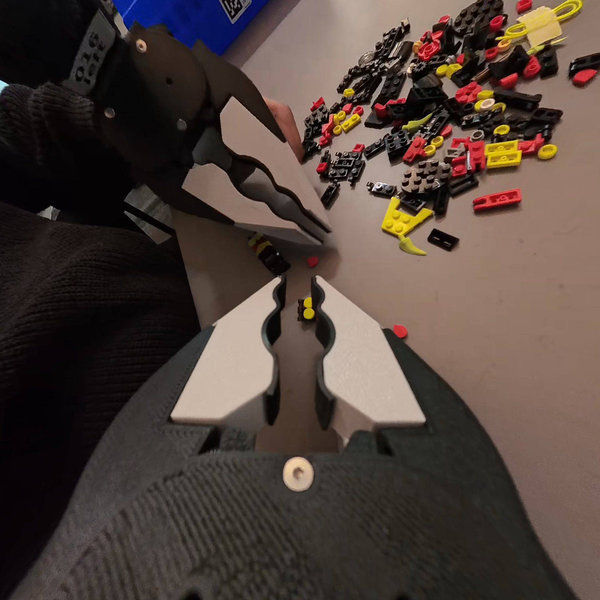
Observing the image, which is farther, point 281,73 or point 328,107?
point 281,73

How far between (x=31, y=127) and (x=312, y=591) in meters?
0.433

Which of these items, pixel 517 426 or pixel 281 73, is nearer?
pixel 517 426

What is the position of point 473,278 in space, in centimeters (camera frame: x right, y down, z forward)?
(10.2, -1.2, 14.8)

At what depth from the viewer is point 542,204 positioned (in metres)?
0.142

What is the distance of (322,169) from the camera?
217mm

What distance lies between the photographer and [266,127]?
6.20 inches

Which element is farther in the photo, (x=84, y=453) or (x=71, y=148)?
(x=71, y=148)

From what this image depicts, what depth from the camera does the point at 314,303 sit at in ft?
0.426

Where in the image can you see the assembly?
(307, 310)

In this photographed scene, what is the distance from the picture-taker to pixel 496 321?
5.39 inches

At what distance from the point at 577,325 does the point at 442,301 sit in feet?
0.190

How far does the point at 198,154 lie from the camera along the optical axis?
0.573ft

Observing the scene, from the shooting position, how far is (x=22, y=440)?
0.495ft

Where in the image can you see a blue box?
(194, 19)

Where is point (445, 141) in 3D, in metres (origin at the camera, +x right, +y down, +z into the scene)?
(0.105, -0.114, 0.181)

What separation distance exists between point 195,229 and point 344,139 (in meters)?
0.186

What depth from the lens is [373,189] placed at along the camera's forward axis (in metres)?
0.193

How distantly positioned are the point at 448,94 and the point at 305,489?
0.263 metres
